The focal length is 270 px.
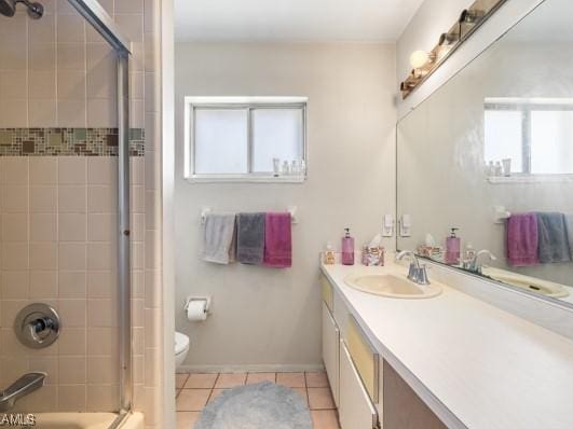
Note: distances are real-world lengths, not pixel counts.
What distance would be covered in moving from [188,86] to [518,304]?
2.31 meters

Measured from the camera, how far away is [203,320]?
6.71 feet

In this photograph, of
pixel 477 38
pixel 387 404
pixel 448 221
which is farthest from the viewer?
pixel 448 221

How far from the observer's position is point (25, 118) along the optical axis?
90cm

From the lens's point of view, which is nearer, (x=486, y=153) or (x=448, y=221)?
(x=486, y=153)

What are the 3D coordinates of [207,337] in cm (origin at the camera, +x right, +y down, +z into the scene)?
(-60, 94, 207)

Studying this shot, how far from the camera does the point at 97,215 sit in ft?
2.95

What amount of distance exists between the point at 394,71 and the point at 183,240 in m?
2.04

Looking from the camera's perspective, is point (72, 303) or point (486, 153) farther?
point (486, 153)

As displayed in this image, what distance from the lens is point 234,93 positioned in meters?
2.07

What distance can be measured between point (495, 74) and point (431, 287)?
3.14 feet

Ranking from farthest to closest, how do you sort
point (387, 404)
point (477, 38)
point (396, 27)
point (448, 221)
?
point (396, 27)
point (448, 221)
point (477, 38)
point (387, 404)

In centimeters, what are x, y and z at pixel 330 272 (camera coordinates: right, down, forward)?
(28, 37, 175)

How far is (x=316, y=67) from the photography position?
80.8 inches

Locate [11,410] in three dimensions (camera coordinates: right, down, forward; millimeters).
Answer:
(-884, 630, 882)

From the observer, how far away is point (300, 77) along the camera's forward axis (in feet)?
6.75

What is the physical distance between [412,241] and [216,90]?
180 centimetres

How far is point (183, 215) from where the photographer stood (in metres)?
2.07

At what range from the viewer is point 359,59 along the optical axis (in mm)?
2047

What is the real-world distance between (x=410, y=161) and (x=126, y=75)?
66.0 inches

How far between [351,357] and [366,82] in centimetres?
186

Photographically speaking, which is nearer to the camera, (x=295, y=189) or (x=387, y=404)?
(x=387, y=404)

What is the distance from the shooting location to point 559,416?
0.49 meters
